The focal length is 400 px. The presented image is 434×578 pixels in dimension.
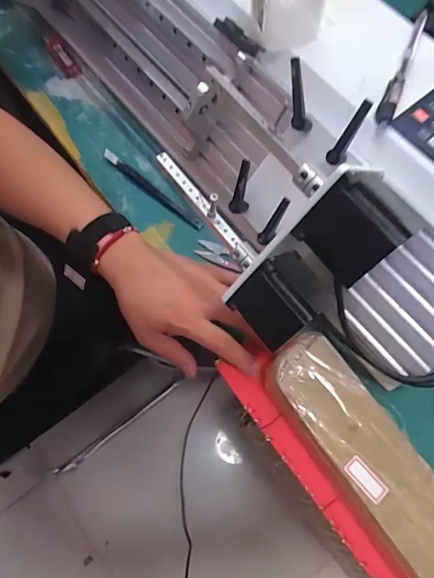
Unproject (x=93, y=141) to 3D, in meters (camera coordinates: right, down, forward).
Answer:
(-0.159, -0.190, 0.509)

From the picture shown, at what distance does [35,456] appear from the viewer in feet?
3.294

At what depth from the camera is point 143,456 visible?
106.0 cm

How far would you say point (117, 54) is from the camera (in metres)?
0.479

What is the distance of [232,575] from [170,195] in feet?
3.064

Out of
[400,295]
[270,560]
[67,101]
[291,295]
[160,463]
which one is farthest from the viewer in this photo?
[160,463]

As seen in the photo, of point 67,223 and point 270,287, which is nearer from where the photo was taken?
point 270,287

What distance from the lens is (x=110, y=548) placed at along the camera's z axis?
99.4cm

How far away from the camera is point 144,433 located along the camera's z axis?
42.33 inches

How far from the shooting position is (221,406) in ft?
3.525

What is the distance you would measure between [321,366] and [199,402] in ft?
2.626

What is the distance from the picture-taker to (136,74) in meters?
0.464

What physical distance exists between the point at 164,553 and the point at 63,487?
312 mm

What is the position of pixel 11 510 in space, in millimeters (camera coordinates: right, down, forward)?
(-526, 565, 1011)

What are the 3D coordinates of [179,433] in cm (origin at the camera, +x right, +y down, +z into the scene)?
(-10.2, 39.1, 107.2)

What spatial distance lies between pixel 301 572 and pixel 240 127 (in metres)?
0.990

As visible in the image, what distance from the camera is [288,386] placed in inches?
12.88

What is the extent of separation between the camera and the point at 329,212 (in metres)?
0.252

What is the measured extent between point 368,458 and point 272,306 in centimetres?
14.2

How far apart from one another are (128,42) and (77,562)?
1.116m

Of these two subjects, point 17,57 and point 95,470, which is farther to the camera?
point 95,470

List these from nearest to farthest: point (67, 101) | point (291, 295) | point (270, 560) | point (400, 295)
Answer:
1. point (291, 295)
2. point (400, 295)
3. point (67, 101)
4. point (270, 560)
